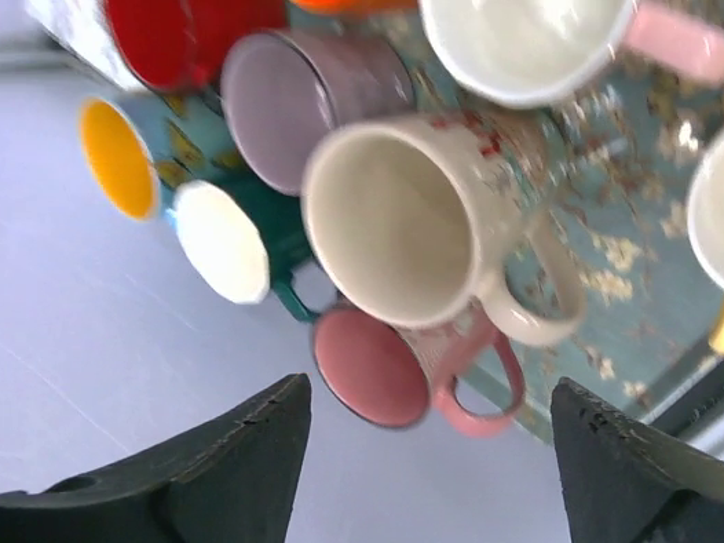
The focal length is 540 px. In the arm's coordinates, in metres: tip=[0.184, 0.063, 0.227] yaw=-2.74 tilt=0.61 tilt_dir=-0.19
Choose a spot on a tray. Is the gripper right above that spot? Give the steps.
Tray: at (655, 303)
Spot straight below the gripper: (620, 190)
Gap right in the image ~ 0.034 m
Gap up in the image ~ -0.066 m
Image right, in the arm's axes = (cos(yaw), sin(yaw)) = (cos(-2.74), sin(-2.74)) = (-0.920, -0.391)
Image up, in the arm's axes = (-sin(yaw), cos(yaw)) = (0.391, -0.920)
Move = gap right * image right + gap up * image up = 0.034 * (-0.920, -0.391) + (-0.066) * (0.391, -0.920) = (-0.057, 0.047) m
Goal = tip + move = (0.184, 0.063) + (-0.057, 0.047) = (0.127, 0.110) m
Length of the move = sqrt((-0.057)**2 + 0.047**2) = 0.074 m
Lined up (within 0.02 m)? 0.074 >= 0.02, so no
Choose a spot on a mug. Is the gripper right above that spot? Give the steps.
Mug: at (293, 86)
Spot straight below the gripper: (620, 190)
Gap right in the image ~ -0.192 m
Gap up in the image ~ 0.048 m
Image right, in the arm's axes = (cos(yaw), sin(yaw)) = (cos(-2.74), sin(-2.74)) = (-0.920, -0.391)
Image up, in the arm's axes = (-sin(yaw), cos(yaw)) = (0.391, -0.920)
Move = gap right * image right + gap up * image up = -0.192 * (-0.920, -0.391) + 0.048 * (0.391, -0.920) = (0.195, 0.031) m
Goal = tip + move = (0.184, 0.063) + (0.195, 0.031) = (0.379, 0.094) m
Length of the move = sqrt(0.195**2 + 0.031**2) = 0.197 m
Lined up (within 0.02 m)? 0.197 >= 0.02, so no
